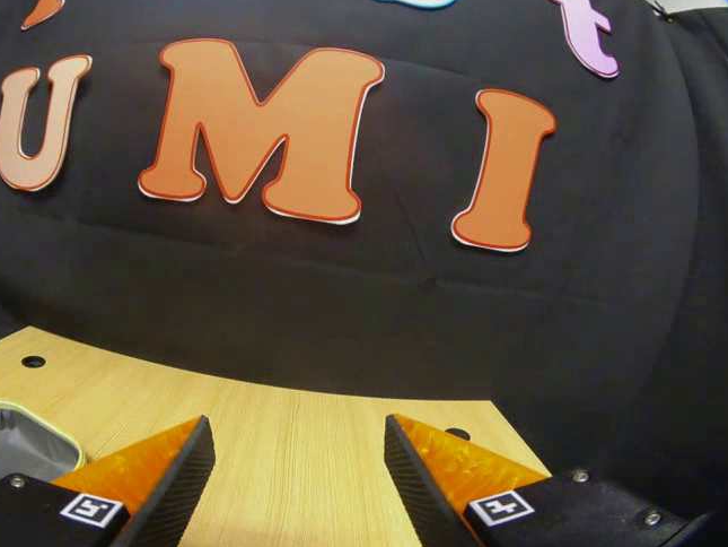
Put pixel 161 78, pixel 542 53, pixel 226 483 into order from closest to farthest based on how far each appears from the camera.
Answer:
1. pixel 226 483
2. pixel 161 78
3. pixel 542 53

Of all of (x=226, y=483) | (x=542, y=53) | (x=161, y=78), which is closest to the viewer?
(x=226, y=483)

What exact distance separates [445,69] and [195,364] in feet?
2.353

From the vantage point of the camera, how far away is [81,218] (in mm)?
474

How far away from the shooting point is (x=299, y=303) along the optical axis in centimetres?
57.0

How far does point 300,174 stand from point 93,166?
1.163 feet

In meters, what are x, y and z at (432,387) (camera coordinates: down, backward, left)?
(0.245, -0.662, -0.139)

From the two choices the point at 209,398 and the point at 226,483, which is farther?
the point at 209,398

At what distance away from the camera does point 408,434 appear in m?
0.134

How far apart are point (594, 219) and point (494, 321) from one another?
0.932ft

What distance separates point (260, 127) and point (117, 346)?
0.532m

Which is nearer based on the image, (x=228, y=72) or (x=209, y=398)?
(x=228, y=72)

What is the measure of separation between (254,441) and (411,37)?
2.452 ft

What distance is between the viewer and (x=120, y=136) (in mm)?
444

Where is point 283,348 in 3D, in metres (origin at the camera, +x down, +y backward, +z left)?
(0.147, -0.600, 0.134)

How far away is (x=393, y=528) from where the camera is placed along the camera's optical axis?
35.6 cm

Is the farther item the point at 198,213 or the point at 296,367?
the point at 296,367

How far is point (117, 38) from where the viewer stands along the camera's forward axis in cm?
39.4

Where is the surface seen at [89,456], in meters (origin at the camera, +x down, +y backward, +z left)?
(0.294, -0.328, 0.353)

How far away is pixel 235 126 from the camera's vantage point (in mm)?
461

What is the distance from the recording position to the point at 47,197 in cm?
44.9

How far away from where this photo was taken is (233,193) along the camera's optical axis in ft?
1.619

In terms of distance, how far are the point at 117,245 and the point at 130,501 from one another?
0.566 m
